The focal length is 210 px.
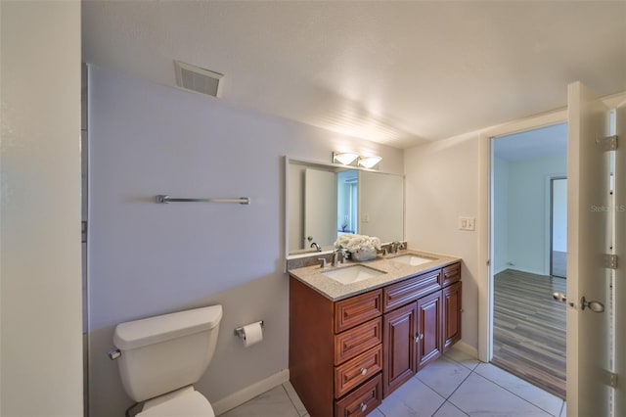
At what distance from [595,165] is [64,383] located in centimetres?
218

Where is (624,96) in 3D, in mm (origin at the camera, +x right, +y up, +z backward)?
(1947, 700, -1331)

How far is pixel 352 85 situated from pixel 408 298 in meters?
1.53

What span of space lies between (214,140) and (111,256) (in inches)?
35.0

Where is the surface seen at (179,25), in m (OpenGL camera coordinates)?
(-0.55, 0.75, -0.88)

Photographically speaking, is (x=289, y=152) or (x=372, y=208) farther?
(x=372, y=208)

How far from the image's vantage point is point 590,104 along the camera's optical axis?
1.09 meters

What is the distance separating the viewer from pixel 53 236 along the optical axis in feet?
1.35

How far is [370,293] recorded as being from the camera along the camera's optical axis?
140 centimetres

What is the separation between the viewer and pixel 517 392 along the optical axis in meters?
1.60

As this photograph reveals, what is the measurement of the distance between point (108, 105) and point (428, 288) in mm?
2479

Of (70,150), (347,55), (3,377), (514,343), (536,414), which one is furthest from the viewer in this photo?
(514,343)

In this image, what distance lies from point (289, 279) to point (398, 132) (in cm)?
169

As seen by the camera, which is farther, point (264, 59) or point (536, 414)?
point (536, 414)

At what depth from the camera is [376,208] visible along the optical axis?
2.38 m

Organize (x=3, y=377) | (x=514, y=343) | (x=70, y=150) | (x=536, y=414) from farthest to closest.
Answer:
1. (x=514, y=343)
2. (x=536, y=414)
3. (x=70, y=150)
4. (x=3, y=377)

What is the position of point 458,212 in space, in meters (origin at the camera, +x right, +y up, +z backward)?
(1.44, -0.04, -2.12)

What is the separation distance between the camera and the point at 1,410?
32cm

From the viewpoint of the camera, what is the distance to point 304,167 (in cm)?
184

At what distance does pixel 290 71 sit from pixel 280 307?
1623 millimetres

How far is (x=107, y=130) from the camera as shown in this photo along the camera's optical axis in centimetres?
115

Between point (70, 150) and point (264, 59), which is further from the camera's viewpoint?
point (264, 59)

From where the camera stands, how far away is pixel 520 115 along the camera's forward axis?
167 cm
